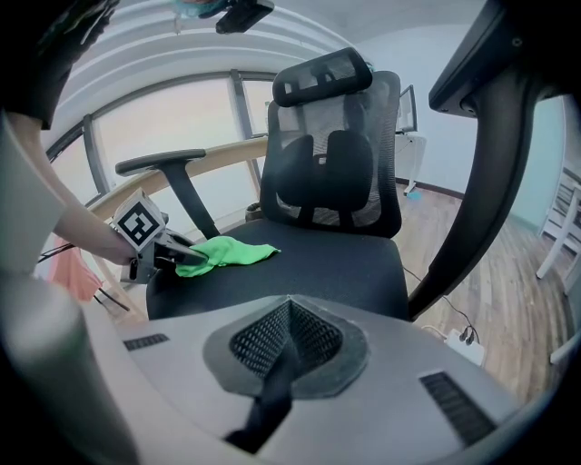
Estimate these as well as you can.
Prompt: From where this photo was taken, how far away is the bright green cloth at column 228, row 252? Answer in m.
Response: 0.275 meters

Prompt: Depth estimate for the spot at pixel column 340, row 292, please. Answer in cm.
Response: 17.7 centimeters

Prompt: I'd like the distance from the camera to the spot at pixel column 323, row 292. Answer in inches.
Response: 7.2 inches

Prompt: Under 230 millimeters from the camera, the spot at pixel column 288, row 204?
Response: no

